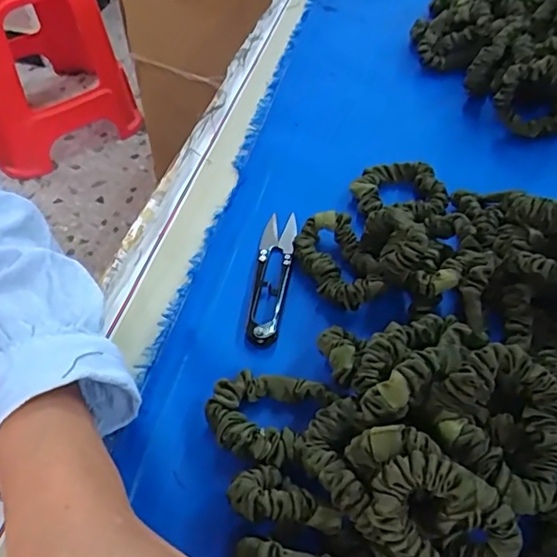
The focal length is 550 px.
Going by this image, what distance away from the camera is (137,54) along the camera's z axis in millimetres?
1025

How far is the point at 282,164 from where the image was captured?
1.365 feet

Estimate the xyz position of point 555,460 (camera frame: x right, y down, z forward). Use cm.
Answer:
(11.9, 7.8, 24.0)

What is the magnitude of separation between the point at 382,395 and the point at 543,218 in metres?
0.154

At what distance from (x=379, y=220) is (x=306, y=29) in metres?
0.300

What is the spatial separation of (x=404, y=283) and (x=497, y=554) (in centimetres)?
15.1

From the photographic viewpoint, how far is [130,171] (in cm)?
143.7

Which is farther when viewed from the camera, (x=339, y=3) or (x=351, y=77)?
(x=339, y=3)

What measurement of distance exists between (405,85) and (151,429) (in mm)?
374

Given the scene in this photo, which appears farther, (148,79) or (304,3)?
(148,79)

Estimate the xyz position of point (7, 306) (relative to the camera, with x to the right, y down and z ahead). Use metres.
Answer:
(-0.127, 0.013, 0.258)

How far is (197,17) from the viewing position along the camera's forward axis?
2.977 ft

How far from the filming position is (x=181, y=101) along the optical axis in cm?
104.6

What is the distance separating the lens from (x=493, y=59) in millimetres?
446

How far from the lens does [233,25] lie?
881 millimetres

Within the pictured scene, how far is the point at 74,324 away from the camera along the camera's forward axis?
266 mm

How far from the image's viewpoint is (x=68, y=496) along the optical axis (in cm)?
19.9

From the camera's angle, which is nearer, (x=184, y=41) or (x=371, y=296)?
(x=371, y=296)

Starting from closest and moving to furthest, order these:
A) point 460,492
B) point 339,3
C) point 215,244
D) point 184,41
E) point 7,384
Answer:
1. point 460,492
2. point 7,384
3. point 215,244
4. point 339,3
5. point 184,41

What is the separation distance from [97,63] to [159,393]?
1326 millimetres

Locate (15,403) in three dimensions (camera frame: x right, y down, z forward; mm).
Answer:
(-105, 50, 219)

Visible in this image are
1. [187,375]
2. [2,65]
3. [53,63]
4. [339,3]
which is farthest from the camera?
[53,63]

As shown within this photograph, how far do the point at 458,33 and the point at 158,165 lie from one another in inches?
32.44
